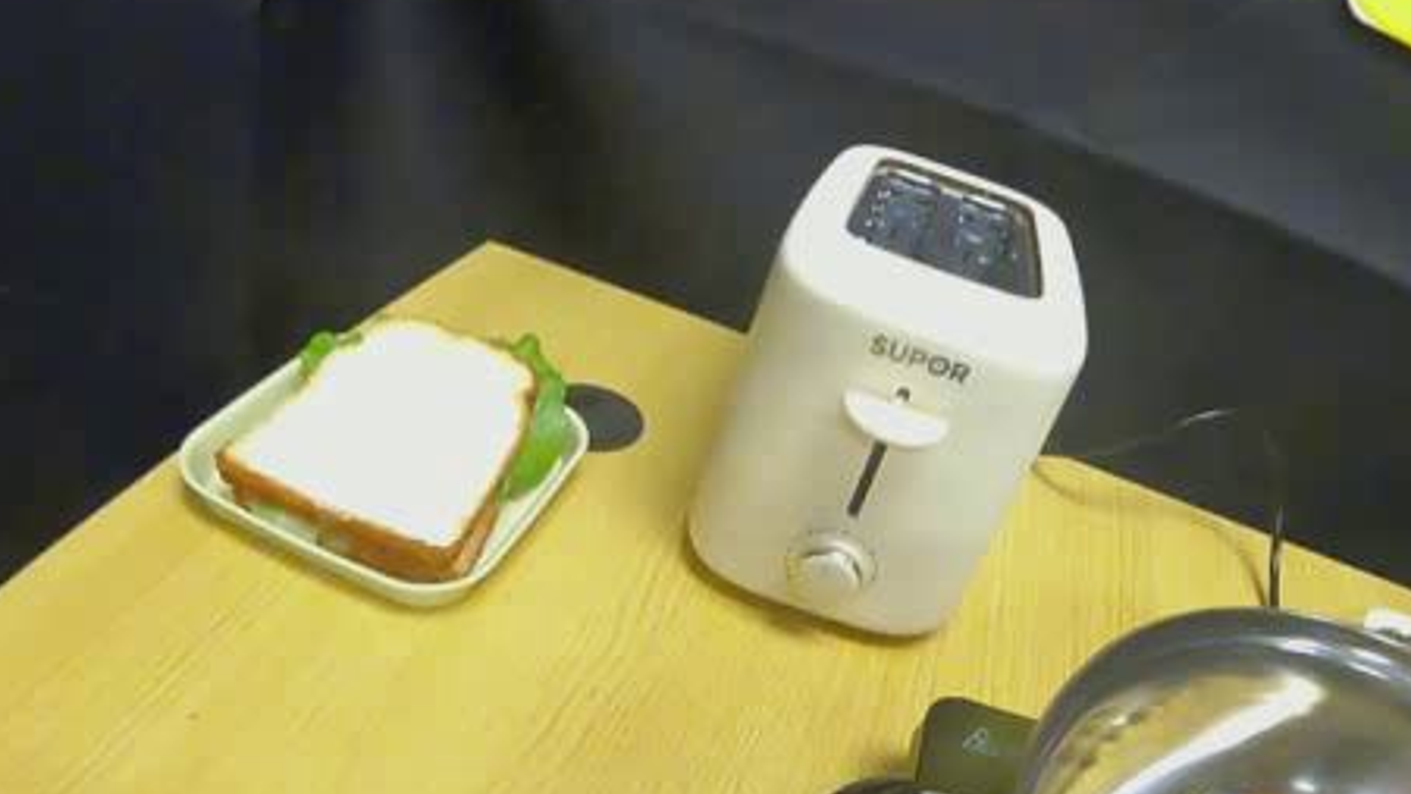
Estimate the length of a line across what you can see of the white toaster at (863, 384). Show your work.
True span ≈ 11.2 cm
Endpoints: (747, 343), (1042, 448)
Span in pixels = √((1042 - 747)² + (448 - 343)²) = 313 px
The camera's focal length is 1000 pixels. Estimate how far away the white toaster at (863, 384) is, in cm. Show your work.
Distance from the camera = focal length · true span / span in pixels = 1000 · 11.2 / 313 = 35.8 cm
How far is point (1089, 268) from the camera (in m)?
0.64
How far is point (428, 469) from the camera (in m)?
0.34
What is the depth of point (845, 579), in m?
0.37
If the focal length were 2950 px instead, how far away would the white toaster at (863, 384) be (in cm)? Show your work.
Distance from the camera = focal length · true span / span in pixels = 2950 · 11.2 / 313 = 105.6 cm
